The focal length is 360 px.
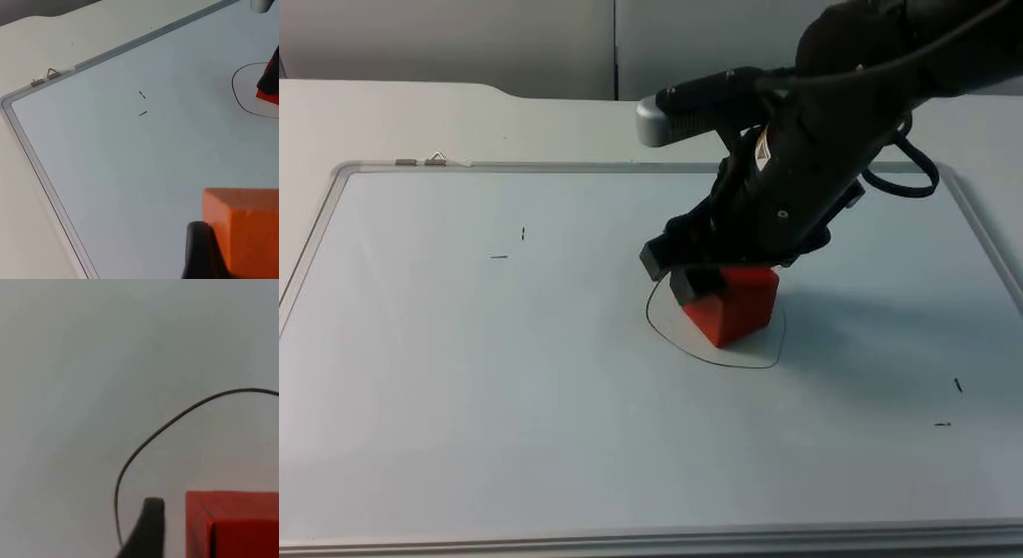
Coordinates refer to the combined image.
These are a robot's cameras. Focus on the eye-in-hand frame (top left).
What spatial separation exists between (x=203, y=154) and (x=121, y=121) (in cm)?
12.0

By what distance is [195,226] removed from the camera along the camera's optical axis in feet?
0.36

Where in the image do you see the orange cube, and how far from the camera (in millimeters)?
(274,232), 89 millimeters

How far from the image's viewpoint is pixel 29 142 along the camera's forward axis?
479mm

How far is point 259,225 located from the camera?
90 millimetres

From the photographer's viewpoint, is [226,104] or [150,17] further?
[150,17]

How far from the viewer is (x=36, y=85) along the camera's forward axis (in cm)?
53.8

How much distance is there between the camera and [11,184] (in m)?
0.45

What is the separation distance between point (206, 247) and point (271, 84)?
1.290 feet

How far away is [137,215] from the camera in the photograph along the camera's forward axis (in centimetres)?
40.6

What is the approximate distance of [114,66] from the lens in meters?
0.55

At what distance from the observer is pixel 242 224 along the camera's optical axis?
0.09m

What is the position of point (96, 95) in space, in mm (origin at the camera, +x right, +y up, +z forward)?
(-61, 63, 517)

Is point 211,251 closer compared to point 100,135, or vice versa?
point 211,251

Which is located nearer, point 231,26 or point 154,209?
point 154,209

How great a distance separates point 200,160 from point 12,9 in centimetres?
46.4

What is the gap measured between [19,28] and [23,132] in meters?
0.23

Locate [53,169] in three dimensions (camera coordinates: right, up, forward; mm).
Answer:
(-107, -38, 450)
